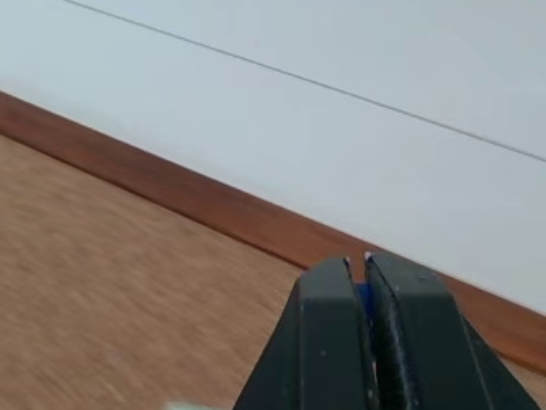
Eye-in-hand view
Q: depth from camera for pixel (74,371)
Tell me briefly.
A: About 17.1 cm.
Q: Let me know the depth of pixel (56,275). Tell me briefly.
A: 19.4 cm, roughly.
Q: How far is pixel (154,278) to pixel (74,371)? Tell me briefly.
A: I get 3.6 cm.
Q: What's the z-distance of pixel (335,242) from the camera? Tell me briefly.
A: About 20.2 cm.
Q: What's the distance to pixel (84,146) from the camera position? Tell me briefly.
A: Roughly 23.6 cm.
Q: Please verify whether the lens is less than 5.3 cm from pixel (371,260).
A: no
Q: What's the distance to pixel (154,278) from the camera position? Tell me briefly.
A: About 19.4 cm.
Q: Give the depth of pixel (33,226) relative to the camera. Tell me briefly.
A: Somewhere near 20.9 cm.
